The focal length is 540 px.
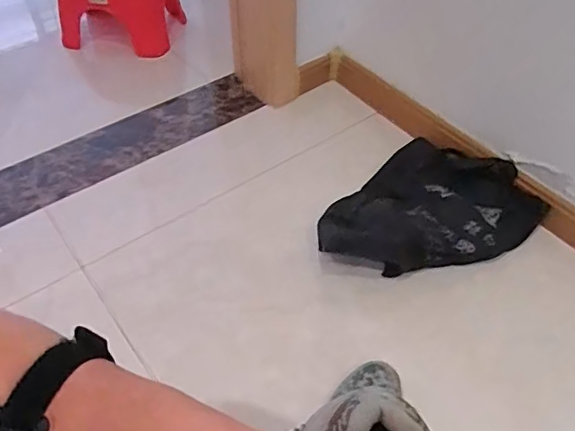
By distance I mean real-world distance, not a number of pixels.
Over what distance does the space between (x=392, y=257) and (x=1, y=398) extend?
71.3 centimetres

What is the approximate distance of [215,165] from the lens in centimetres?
119.2

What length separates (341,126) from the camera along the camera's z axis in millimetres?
1260

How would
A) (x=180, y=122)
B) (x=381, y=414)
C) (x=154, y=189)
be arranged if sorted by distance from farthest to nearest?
(x=180, y=122), (x=154, y=189), (x=381, y=414)

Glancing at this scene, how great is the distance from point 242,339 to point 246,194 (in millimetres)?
355

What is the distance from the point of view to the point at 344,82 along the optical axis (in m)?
1.355

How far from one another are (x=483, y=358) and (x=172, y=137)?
820 millimetres

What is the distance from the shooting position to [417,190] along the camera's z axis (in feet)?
3.481

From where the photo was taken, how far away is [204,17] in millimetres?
1574

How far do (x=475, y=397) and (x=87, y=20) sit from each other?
1.376 meters

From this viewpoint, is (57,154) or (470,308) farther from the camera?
(57,154)

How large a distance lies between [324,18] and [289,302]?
75.8cm

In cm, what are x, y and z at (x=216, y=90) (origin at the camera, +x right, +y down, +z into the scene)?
(-17.7, -31.4, 134.4)

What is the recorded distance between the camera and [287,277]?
3.209 feet

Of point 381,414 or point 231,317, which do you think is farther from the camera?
point 231,317

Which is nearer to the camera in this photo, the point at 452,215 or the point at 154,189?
the point at 452,215

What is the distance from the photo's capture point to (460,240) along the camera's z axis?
94.5cm

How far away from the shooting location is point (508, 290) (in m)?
0.931

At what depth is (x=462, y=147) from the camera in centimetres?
109.1

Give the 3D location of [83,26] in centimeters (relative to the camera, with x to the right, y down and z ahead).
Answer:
(-58.6, -54.3, 154.0)

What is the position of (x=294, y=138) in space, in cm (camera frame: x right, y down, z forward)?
(1.7, -17.9, 124.5)

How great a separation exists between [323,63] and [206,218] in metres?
0.525

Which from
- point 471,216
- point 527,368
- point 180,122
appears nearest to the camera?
point 527,368
